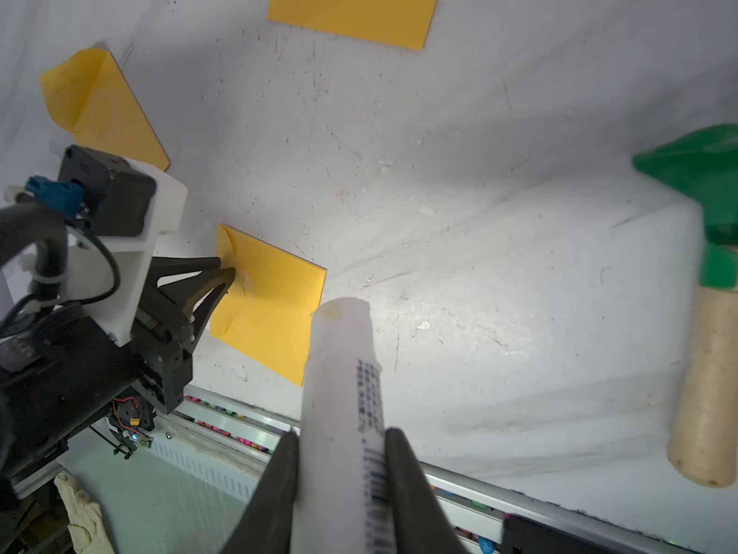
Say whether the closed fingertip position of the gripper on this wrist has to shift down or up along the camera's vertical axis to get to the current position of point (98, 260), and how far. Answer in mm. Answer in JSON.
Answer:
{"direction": "up", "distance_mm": 56}

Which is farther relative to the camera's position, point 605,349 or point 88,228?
point 605,349

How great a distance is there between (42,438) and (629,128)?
0.318m

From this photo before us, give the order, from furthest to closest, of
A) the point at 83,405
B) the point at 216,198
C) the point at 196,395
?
the point at 196,395 > the point at 216,198 > the point at 83,405

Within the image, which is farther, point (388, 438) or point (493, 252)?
point (493, 252)

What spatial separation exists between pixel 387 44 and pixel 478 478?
0.917 feet

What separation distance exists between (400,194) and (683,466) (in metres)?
0.191

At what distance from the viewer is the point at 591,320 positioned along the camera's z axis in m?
0.186

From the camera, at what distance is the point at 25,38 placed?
0.967 ft

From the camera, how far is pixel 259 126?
22.4 centimetres

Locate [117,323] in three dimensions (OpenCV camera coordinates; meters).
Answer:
(-0.139, 0.024, 0.158)

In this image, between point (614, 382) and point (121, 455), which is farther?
point (121, 455)

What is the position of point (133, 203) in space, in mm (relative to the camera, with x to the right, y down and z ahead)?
(-115, -33, 140)

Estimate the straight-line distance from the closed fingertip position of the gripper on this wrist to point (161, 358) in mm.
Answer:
129

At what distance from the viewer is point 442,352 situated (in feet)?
0.731

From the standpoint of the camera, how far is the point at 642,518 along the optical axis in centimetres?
20.6

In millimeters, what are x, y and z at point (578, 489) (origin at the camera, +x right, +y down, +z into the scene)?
(132, 126, 216)

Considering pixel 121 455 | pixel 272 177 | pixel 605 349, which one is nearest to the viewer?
pixel 605 349

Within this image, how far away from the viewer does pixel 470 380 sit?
0.725 ft

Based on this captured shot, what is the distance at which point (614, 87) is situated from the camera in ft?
0.511

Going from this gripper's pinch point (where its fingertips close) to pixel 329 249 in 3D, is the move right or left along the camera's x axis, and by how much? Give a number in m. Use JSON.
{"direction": "left", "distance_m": 0.022}

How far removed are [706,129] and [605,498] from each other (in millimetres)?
198

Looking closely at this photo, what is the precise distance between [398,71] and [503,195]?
92 mm

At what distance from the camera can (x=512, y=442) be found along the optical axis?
22.3 cm

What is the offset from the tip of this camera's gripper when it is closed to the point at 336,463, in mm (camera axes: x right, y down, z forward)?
(1, -6, -20)

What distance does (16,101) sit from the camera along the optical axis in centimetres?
33.0

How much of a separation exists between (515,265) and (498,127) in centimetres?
7.3
